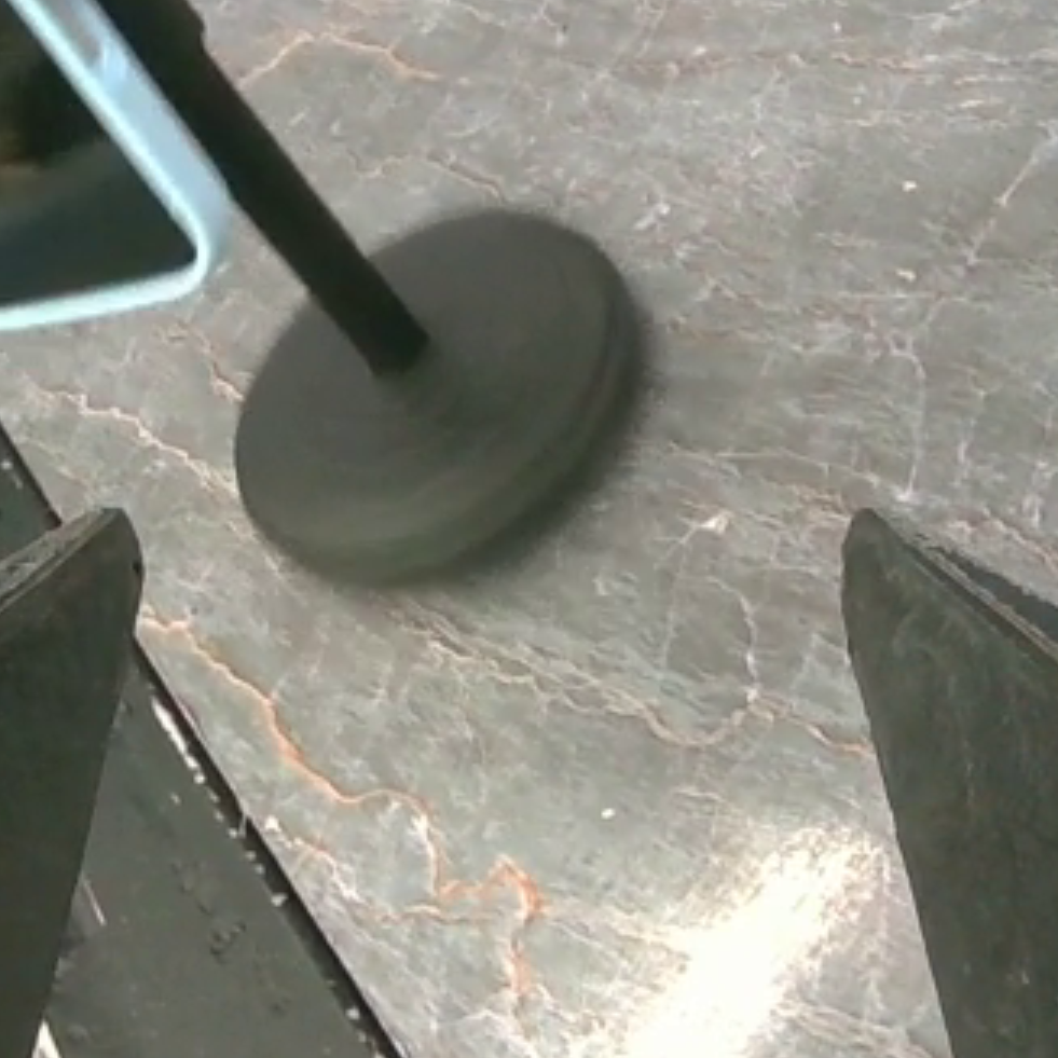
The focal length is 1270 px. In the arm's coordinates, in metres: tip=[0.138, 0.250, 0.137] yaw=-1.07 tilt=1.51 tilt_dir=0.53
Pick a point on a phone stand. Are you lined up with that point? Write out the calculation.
Phone stand: pixel (451, 386)
Spot straight below the gripper: (793, 829)
Error right in the image ≈ -0.062 m
Error up in the image ≈ 0.107 m
Image right, in the arm's axes = (cos(yaw), sin(yaw)) = (cos(-1.07), sin(-1.07)) = (0.480, -0.877)
Image up, in the arm's axes = (-sin(yaw), cos(yaw)) = (0.877, 0.480)
Move = error right · image right + error up · image up = -0.062 · (0.480, -0.877) + 0.107 · (0.877, 0.480) = (0.064, 0.106) m
Goal = tip + move = (0.138, 0.250) + (0.064, 0.106) = (0.202, 0.356) m
Length of the move = √(0.064² + 0.106²) = 0.124 m
Lined up (within 0.02 m)? 0.124 ≥ 0.02, so no
